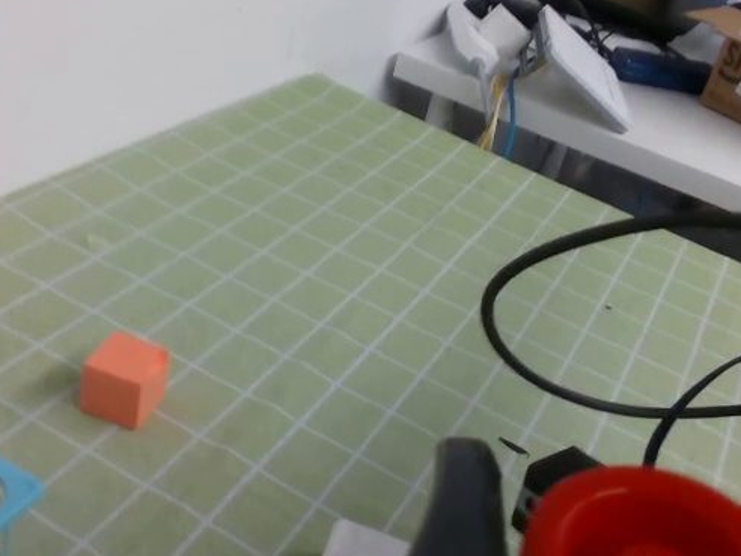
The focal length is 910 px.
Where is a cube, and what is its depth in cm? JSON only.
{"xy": [125, 372], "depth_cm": 50.6}
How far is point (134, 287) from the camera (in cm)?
62.2
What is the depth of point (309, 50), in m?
0.94
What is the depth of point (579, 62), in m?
1.06
